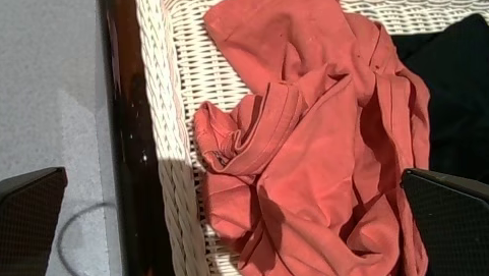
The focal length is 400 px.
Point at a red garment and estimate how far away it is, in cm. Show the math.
Location: (306, 160)
Opposite edges: (202, 157), (427, 157)
Size in pixels = 427 - 202 = 225 px
True size ≈ 15.0 cm
Distance from the camera = focal length · true size / size in pixels = 400 · 15.0 / 225 = 26.7 cm
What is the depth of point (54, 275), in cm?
62.4
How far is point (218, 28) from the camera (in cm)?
31.6
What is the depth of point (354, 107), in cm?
27.6
